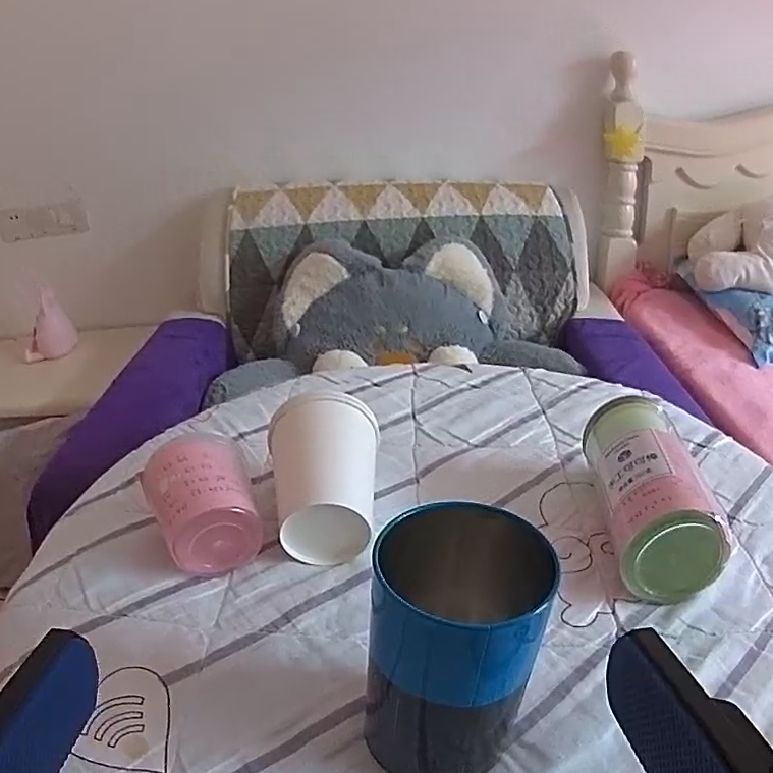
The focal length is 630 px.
<question>For a vector drawn from the white paper cup seen at 324,434 to the pink cup seen at 195,480 in image coordinates, does its horizontal component point left or right?</question>
<answer>left</answer>
<question>A box must be placed so both the pink cup seen at 195,480 and the white paper cup seen at 324,434 are to its right in the image. Which one should it sit just beside, the white paper cup seen at 324,434 or the pink cup seen at 195,480?</question>
<answer>the pink cup</answer>
<question>Which fits the blank to make this false, farther from or closer to: 'the white paper cup seen at 324,434 is ___ the camera than the blue cup seen at 465,582'?</question>
<answer>closer to</answer>
